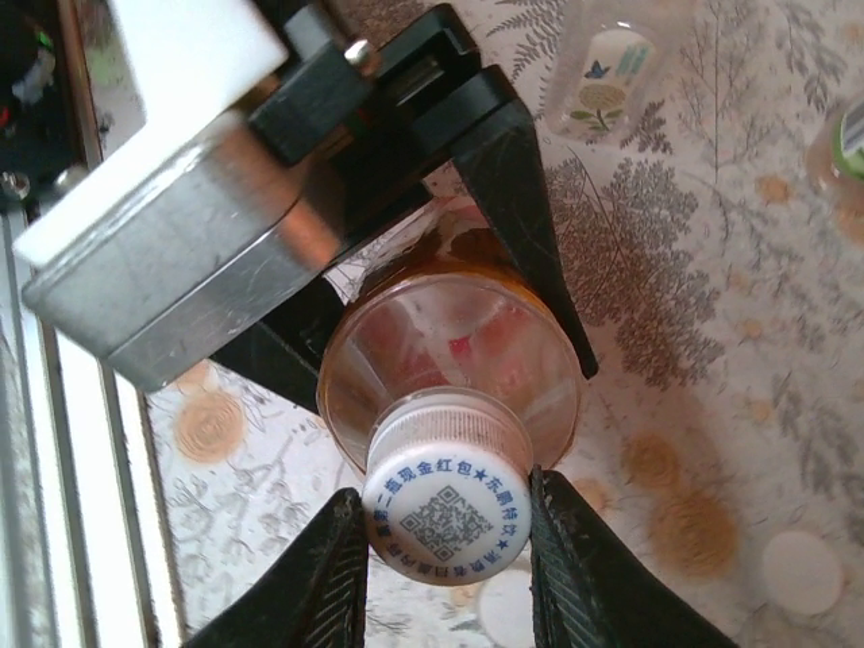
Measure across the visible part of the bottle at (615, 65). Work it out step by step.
Real span ≈ 5.3 cm
Edges: (558, 52), (658, 75)
Span in pixels = √((658 - 558)² + (75 - 52)²) = 103 px
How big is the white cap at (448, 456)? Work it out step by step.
Real span ≈ 3.3 cm
Edges: (443, 583), (451, 388)
Span in pixels = √((451 - 443)² + (583 - 388)²) = 195 px
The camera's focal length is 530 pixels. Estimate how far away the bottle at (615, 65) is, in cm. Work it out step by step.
Distance = focal length · real span / span in pixels = 530 · 5.3 / 103 = 27.3 cm
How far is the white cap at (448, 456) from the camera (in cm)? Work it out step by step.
Distance = focal length · real span / span in pixels = 530 · 3.3 / 195 = 9.0 cm
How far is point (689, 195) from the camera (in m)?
0.32
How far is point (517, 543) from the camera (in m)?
0.09
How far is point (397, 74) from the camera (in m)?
0.12
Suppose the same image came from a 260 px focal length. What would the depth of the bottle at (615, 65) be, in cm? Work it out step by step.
Distance = focal length · real span / span in pixels = 260 · 5.3 / 103 = 13.4 cm
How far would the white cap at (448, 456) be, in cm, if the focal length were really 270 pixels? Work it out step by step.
Distance = focal length · real span / span in pixels = 270 · 3.3 / 195 = 4.6 cm
